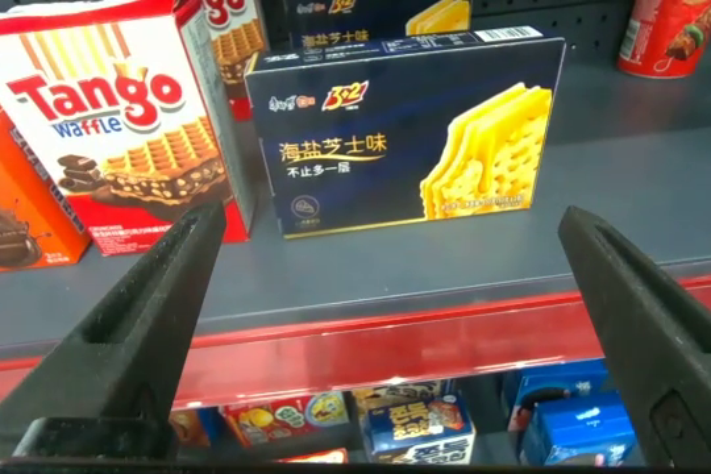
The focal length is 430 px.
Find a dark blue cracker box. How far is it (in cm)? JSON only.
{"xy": [404, 124], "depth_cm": 21.7}
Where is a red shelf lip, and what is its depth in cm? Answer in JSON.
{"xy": [464, 329], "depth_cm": 21.4}
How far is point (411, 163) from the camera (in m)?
0.231
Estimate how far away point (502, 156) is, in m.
0.230
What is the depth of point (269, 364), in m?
0.216
